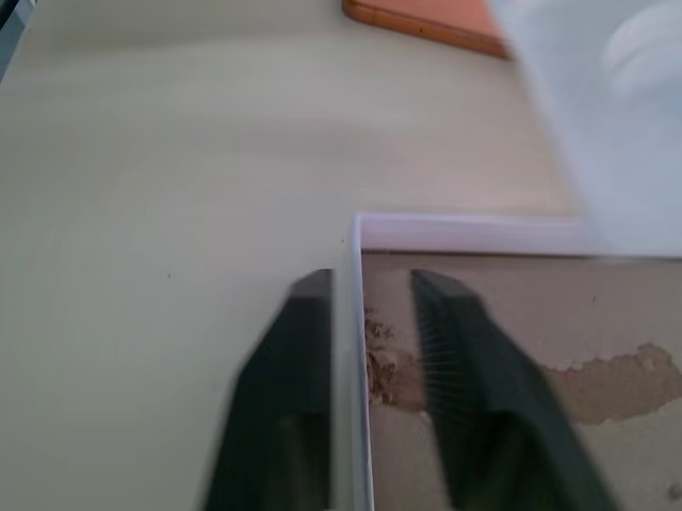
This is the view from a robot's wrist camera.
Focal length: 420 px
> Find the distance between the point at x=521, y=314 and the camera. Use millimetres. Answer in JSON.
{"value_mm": 137}
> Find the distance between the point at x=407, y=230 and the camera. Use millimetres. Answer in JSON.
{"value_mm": 135}
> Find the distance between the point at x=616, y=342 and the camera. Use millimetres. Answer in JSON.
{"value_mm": 140}
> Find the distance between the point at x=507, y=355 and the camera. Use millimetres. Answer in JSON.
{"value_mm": 68}
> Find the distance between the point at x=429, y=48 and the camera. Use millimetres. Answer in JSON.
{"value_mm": 203}
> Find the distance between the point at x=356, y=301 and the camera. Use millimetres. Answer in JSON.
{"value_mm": 115}
